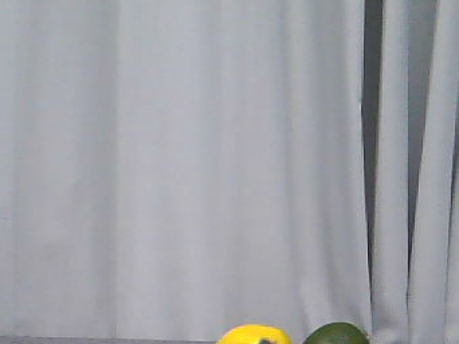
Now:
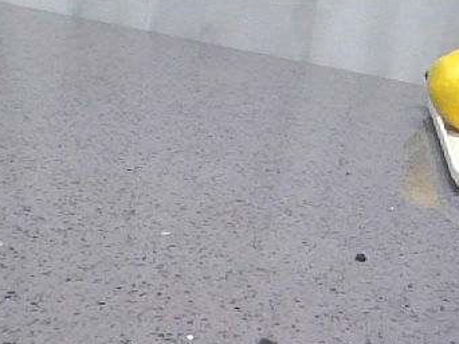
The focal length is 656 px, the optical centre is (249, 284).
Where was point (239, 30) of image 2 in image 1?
[50, 320]
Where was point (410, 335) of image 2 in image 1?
out of view
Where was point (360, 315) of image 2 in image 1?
out of view
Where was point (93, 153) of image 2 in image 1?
out of view
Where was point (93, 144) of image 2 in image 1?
out of view
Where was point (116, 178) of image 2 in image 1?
out of view
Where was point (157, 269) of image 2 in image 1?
out of view
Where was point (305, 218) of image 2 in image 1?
out of view
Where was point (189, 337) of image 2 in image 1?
out of view
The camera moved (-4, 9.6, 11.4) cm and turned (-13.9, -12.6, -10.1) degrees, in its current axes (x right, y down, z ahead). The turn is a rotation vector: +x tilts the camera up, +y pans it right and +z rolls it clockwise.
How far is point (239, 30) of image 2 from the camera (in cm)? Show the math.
Same point in image 1: (50, 320)
Lens distortion: small
With the camera's turn undone = (50, 320) rotated by (13.9, 12.6, 10.1) degrees = (208, 139)
Parallax in y = 139 - 30 = 109 px
Pixels from centre = 139 - 284 = -145 px
Depth = (focal length * move down - pixels from centre * move ahead) / parallax = (656 * 9.6 - (-145) * 11.4) / 109 = (6297.6 - (-1653)) / 109 = 7950.6 / 109 = 72.9 cm
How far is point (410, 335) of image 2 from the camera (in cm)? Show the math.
Same point in image 1: out of view, so can't triangulate
Depth by eye ~ 27.0 cm
